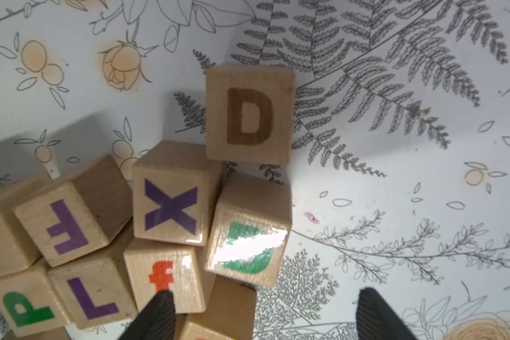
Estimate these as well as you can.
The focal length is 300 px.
sideways move to the pale block located at (x=175, y=176): 3 cm to the left
range to the white flower-print table cover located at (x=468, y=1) from gripper tips: 13 cm
